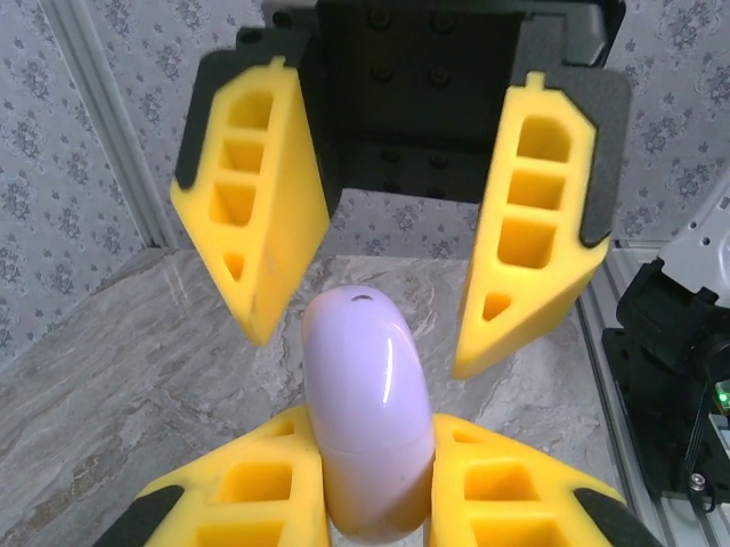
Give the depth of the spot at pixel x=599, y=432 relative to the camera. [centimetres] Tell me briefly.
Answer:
Measured from the camera, the spot at pixel x=599, y=432 is 41.9 centimetres away.
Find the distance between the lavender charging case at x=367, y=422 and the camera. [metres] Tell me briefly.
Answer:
The depth of the lavender charging case at x=367, y=422 is 0.067 metres.
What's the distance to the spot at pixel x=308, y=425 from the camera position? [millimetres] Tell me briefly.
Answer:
The camera sees the spot at pixel x=308, y=425 at a depth of 80 millimetres.
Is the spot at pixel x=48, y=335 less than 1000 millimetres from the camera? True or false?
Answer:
True
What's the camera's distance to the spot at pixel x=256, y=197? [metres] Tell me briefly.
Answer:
From where the picture was taken, the spot at pixel x=256, y=197 is about 0.101 metres away.
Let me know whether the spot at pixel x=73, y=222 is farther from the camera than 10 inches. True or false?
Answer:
True
